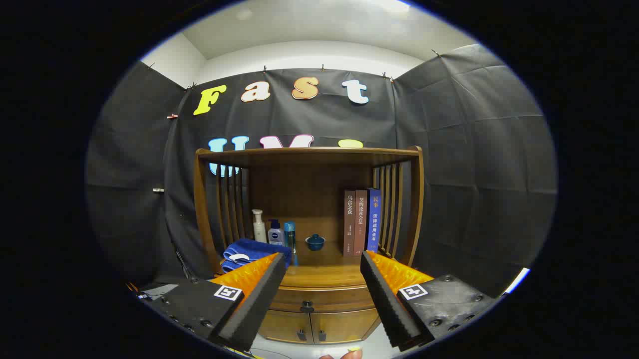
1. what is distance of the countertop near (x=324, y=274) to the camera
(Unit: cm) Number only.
40.9
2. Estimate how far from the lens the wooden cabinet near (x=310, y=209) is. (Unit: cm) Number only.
68.3
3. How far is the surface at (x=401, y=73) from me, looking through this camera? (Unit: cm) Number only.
90.4
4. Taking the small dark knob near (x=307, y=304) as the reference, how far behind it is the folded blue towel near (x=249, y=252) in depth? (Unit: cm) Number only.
9.3
